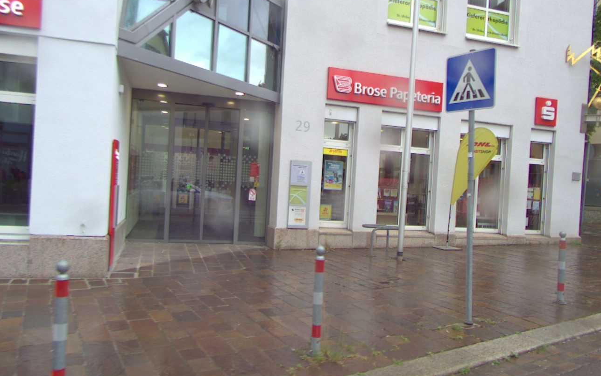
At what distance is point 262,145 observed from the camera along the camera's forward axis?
36.4 feet

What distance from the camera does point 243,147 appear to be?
33.0 ft

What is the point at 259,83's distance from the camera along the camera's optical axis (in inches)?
365

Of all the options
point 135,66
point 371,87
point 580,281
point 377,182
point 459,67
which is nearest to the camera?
point 459,67

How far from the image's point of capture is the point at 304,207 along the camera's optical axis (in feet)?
32.3

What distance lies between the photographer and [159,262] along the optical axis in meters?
9.44

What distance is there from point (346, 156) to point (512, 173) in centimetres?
451

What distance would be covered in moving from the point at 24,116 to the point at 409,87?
6.62 meters

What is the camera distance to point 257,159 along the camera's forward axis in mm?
10158

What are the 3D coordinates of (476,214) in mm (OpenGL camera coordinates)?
(4674, -674, -12573)

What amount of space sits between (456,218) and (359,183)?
10.8 ft

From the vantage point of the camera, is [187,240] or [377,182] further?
[377,182]

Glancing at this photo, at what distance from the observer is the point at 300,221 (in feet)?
32.2

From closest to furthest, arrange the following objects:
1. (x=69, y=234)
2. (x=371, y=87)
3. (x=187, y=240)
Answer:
(x=69, y=234) < (x=187, y=240) < (x=371, y=87)

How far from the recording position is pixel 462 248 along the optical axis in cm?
1139

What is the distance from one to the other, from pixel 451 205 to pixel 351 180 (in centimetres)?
268

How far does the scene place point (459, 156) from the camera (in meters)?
10.6

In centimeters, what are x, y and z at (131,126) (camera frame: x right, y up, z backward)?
(-397, 140, -1058)

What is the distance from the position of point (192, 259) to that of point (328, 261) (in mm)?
2978

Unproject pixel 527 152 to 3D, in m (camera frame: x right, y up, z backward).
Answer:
(6.52, 1.00, -13.72)

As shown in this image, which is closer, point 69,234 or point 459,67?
point 459,67

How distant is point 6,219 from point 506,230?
10878 millimetres

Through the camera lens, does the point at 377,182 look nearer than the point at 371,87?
No
